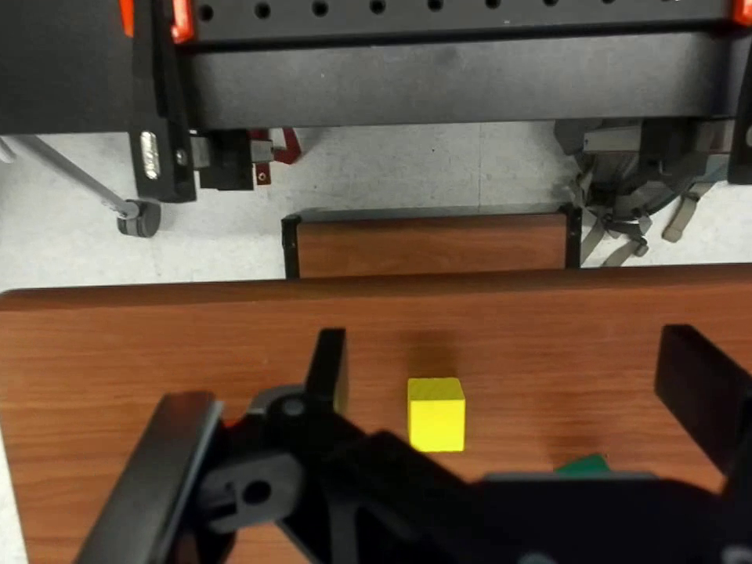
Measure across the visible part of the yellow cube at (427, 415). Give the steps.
Actual span ≈ 3.1 cm
Edges: (406, 415), (465, 415)
Span in pixels = 465 - 406 = 59 px
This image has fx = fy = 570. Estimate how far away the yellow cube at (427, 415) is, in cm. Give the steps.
Depth = focal length × actual span / span in pixels = 570 × 3.1 / 59 = 29.9 cm
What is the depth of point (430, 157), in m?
1.066
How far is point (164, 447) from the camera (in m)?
0.099
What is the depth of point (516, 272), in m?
0.331
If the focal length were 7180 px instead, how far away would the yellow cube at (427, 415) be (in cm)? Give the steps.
Depth = focal length × actual span / span in pixels = 7180 × 3.1 / 59 = 377.3 cm
